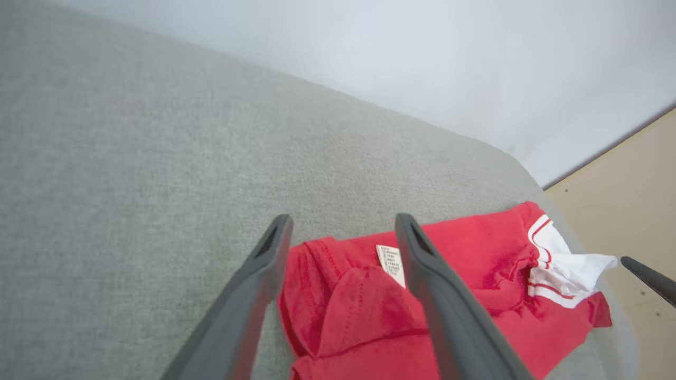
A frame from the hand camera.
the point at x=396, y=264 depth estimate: 7.4 inches
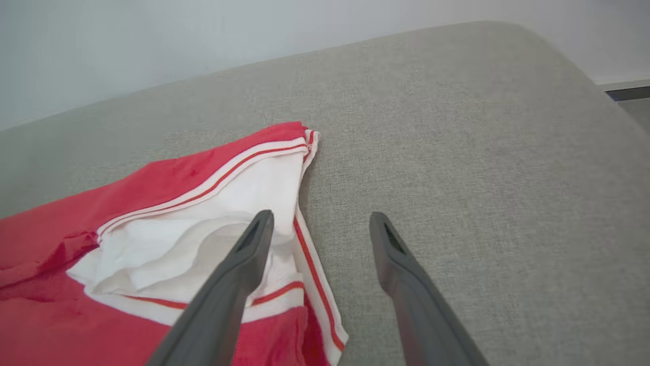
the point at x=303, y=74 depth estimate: 11.4 inches
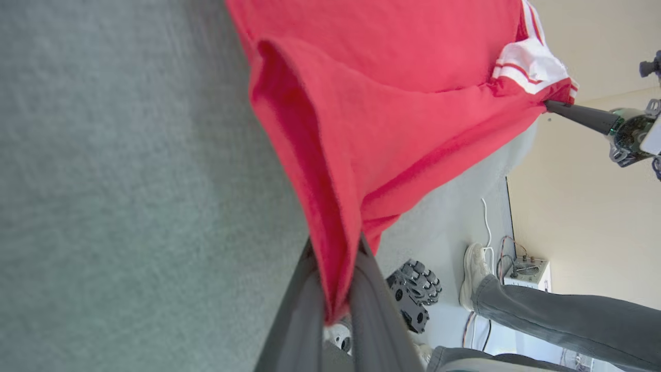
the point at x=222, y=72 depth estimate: 3.5 inches
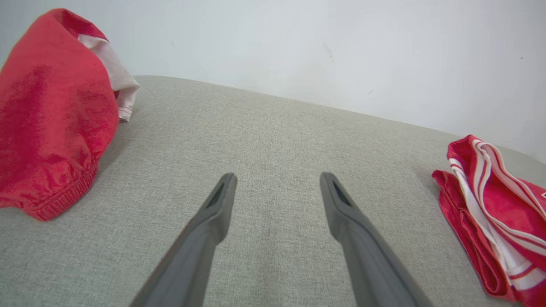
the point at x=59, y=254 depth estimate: 5.3 inches
